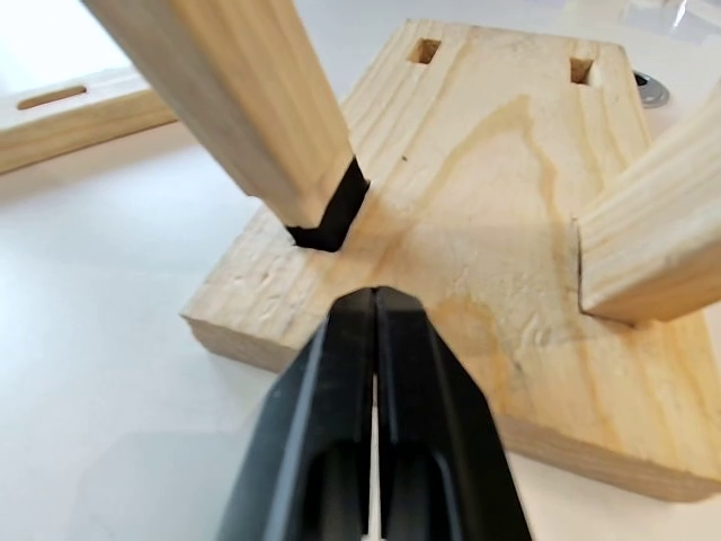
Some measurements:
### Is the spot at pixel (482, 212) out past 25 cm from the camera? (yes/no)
No.

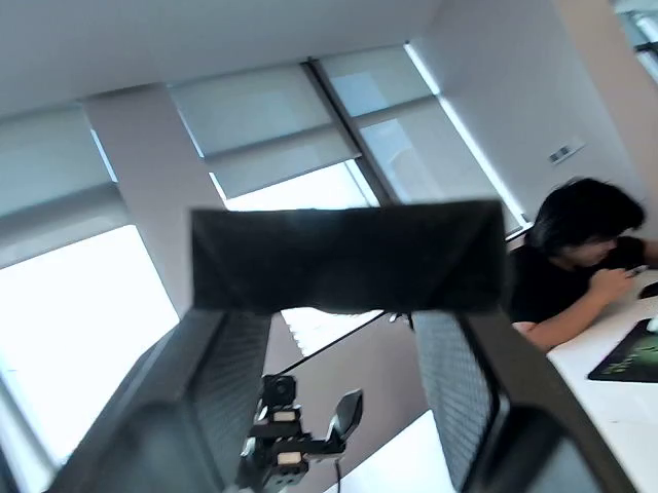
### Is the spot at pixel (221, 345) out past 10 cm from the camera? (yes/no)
No.

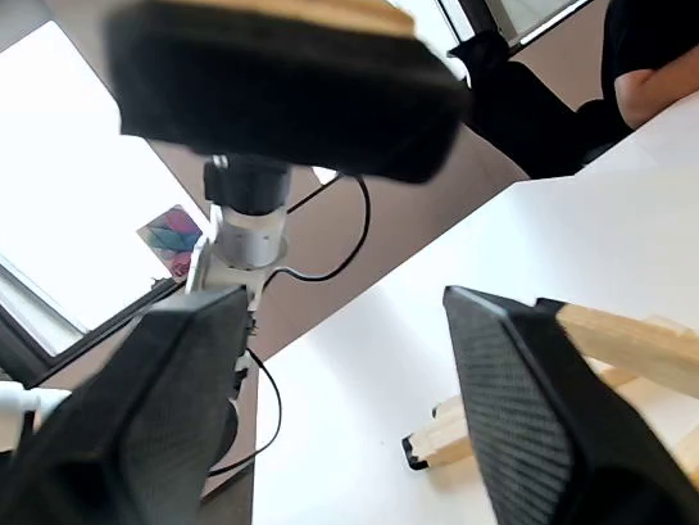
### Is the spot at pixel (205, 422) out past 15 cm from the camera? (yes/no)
No.

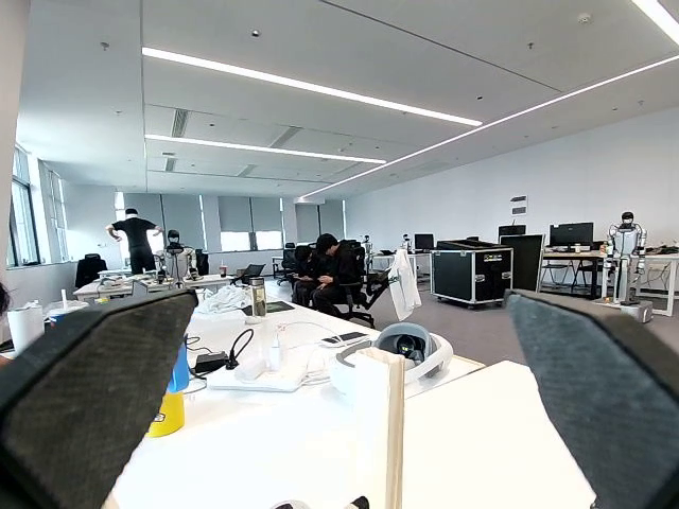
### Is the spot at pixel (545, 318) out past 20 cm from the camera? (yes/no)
No.

